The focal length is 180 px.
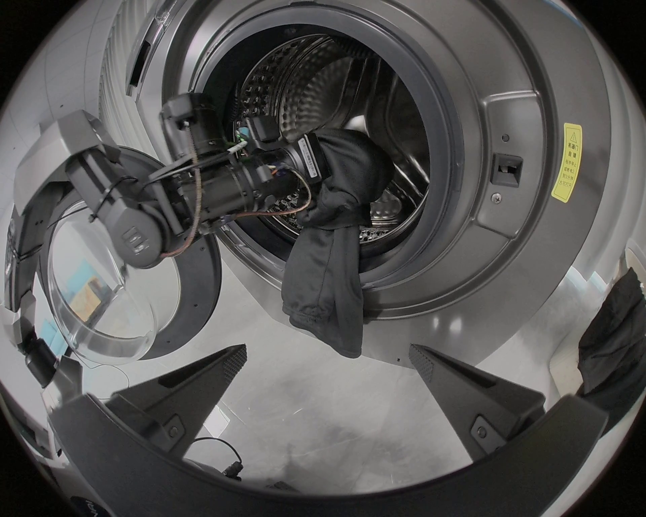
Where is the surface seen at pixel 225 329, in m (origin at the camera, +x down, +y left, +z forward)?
(0.291, 0.397, 0.628)

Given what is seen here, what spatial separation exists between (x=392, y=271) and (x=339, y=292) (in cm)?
7.8

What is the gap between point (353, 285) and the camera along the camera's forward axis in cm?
22.3

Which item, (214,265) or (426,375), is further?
(214,265)

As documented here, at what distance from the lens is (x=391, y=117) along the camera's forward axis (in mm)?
283

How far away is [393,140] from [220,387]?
1.464 feet

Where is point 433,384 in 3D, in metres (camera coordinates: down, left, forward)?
(0.065, -0.057, 0.068)

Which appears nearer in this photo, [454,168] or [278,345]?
[454,168]

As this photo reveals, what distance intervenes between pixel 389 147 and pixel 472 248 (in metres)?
0.31

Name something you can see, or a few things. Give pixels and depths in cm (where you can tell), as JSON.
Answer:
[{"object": "door seal", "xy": [452, 154], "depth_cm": 8.6}, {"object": "dark garment", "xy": [327, 269], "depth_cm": 24.1}, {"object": "cable", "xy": [283, 213]}]

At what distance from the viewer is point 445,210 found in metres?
0.11

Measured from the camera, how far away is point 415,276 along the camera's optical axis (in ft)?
0.59

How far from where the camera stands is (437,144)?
0.09 metres

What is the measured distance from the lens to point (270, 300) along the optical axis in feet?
1.42

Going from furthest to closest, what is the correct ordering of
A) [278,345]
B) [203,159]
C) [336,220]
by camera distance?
[278,345], [336,220], [203,159]

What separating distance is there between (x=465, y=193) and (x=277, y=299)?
39.2cm

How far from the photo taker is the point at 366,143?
164 millimetres

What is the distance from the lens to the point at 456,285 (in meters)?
0.16
